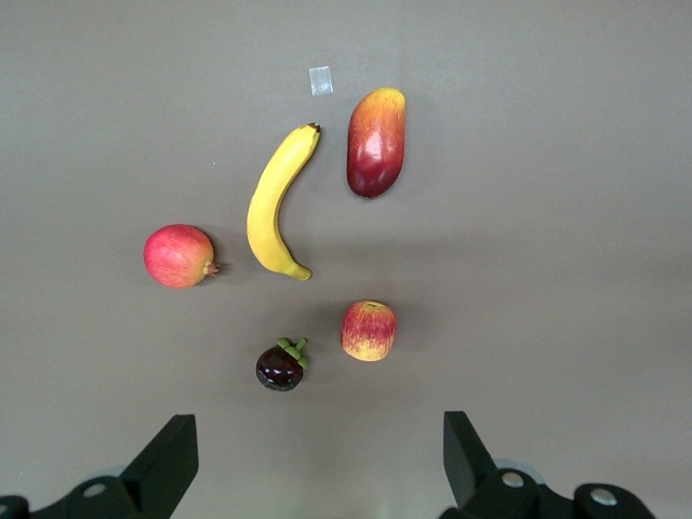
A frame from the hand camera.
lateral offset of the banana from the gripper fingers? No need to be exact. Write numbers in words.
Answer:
Left by five centimetres
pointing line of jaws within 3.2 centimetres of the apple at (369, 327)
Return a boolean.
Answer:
False
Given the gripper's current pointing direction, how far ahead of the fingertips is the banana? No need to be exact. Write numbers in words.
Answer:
Thirty-two centimetres
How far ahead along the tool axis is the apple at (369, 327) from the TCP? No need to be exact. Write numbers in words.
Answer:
Thirty-three centimetres
